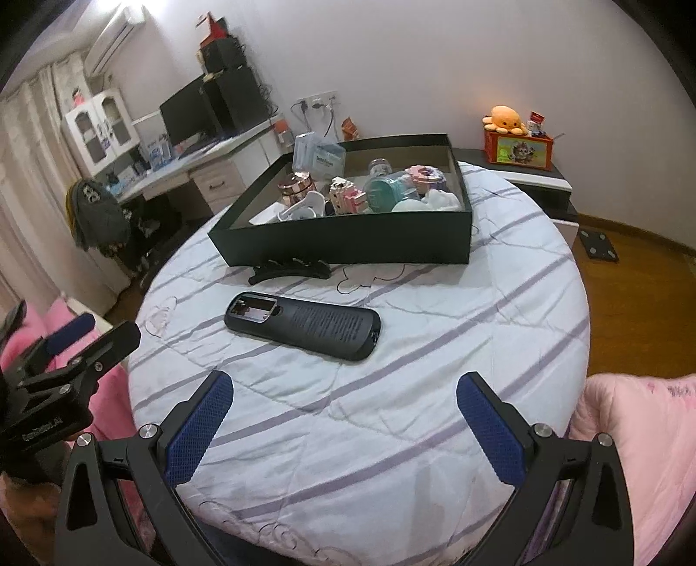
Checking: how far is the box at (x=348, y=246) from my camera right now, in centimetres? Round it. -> 25 centimetres
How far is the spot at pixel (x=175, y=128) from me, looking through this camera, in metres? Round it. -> 1.27 metres
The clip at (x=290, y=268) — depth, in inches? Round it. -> 11 inches
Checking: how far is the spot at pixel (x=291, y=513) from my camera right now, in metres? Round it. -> 0.12 metres
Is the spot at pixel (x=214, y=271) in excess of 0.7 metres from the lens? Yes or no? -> no
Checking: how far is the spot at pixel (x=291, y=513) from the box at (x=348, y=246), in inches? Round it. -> 9 inches
